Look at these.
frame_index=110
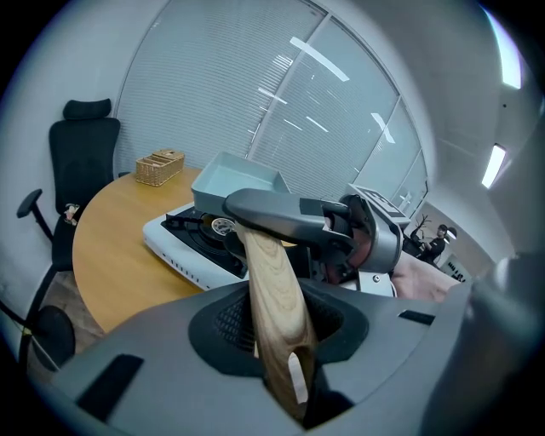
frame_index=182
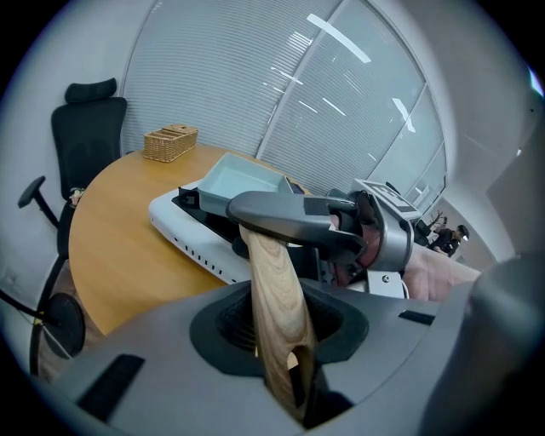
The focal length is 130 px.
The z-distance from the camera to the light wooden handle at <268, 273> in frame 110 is 8.6 centimeters.
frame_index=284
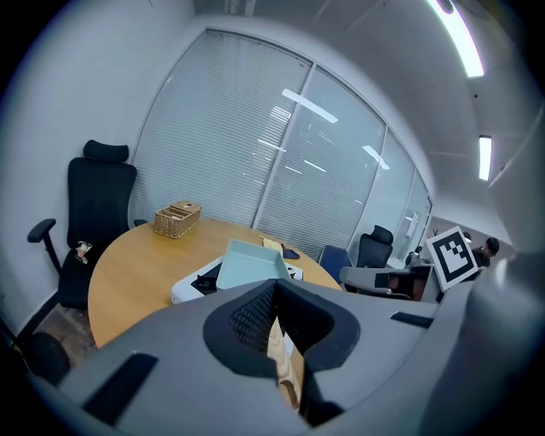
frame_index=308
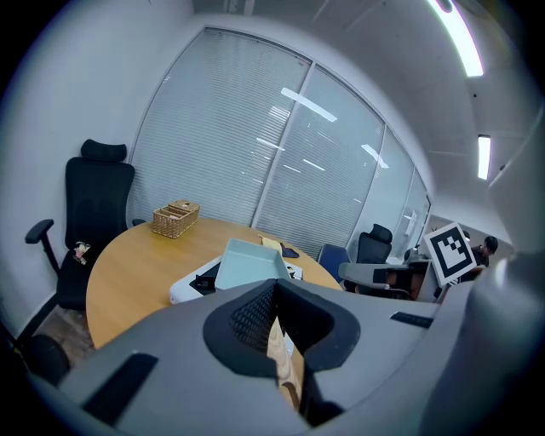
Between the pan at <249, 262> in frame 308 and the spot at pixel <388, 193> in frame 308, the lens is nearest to the pan at <249, 262> in frame 308.
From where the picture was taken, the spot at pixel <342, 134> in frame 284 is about 95.6 centimeters away.
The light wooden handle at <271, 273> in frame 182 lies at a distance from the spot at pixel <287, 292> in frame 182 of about 1.7 centimeters.
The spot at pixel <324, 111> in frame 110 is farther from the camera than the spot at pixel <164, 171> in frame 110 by 33.0 centimeters.
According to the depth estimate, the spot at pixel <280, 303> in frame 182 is 7.3 centimeters from the camera.
